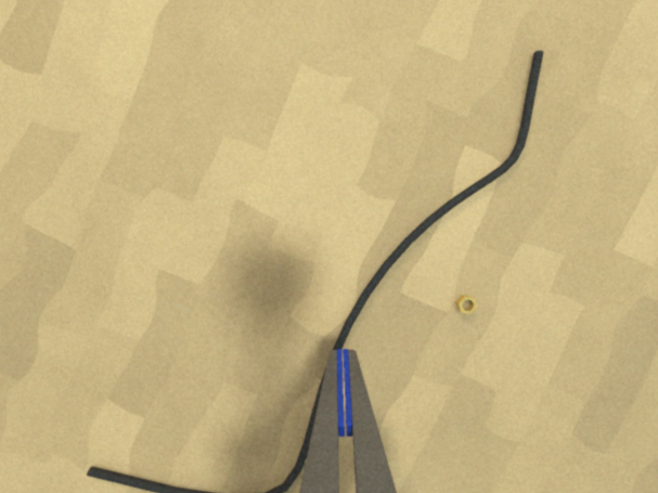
Estimate the distance between the camera and the nut at column 469, row 308. [cm] Roughly is fine. 19 centimetres
quick q: the spot at pixel column 600, row 118 under 8 centimetres from the cam? Return a boolean. false
Quick one: depth of the spot at pixel column 410, row 51? [cm] Roughly is fine. 18 centimetres
How far do you reckon the nut at column 469, row 308 is from the spot at pixel column 410, row 51? [cm] Roughly is fine. 15 centimetres
Based on this photo, what's the distance between the spot at pixel column 451, row 273 and the spot at pixel column 650, row 455? [cm] Roughly is fine. 17 centimetres
How much distance separates the camera from the spot at pixel column 636, row 490? [cm] Roughly is fine. 19 centimetres
